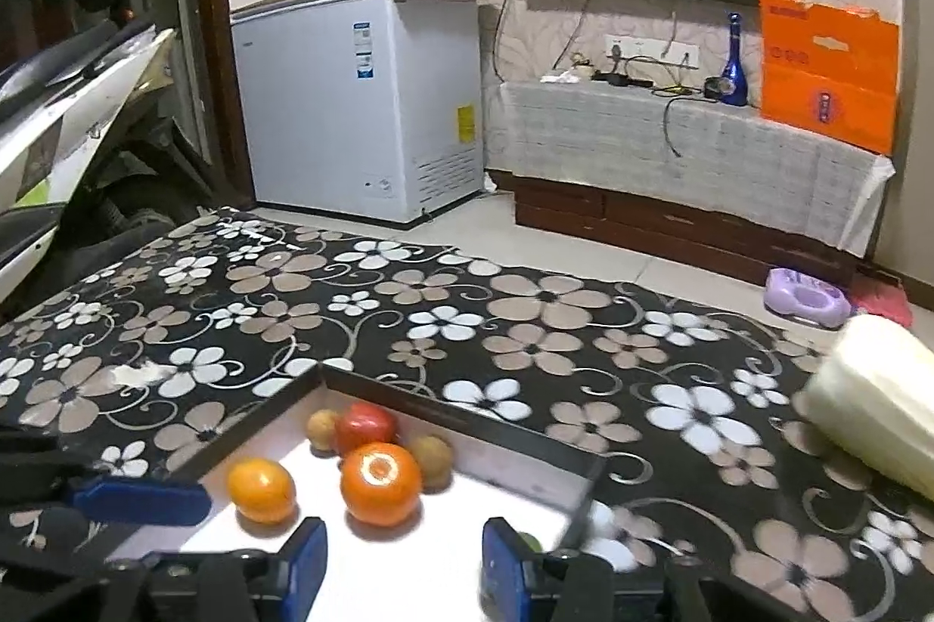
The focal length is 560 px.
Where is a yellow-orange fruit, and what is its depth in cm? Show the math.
Pixel: (262, 492)
Edges: (261, 458), (261, 523)
Apparent size = 523 - 458 = 65 px
Real size ≈ 3.2 cm
Distance = focal length × real size / apparent size = 560 × 3.2 / 65 = 27.6 cm
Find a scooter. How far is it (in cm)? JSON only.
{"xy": [18, 154], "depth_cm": 81.1}
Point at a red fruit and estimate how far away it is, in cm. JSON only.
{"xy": [368, 428], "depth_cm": 29.1}
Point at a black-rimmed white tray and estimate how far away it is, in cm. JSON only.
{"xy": [453, 418], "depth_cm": 28.4}
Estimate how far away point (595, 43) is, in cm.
166.2
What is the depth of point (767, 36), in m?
1.024
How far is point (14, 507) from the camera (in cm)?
15.8
